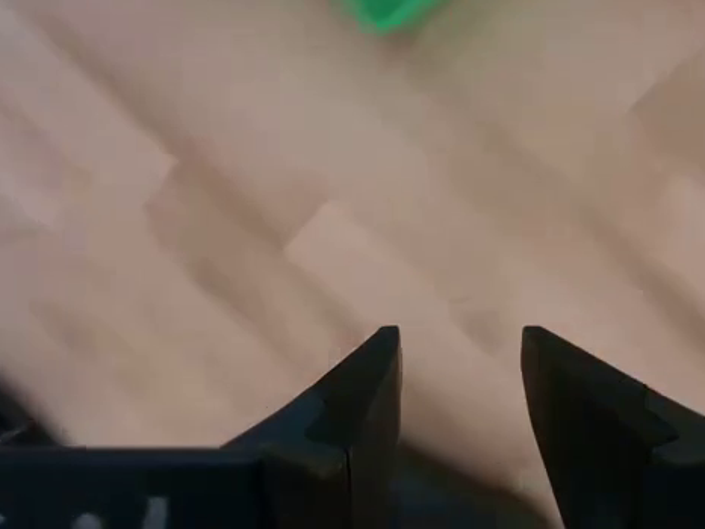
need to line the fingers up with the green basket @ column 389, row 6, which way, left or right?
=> left
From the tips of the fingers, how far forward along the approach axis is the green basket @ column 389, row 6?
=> 13.4 centimeters
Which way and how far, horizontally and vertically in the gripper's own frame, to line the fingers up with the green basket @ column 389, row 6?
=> left by 2.5 centimeters, up by 8.3 centimeters
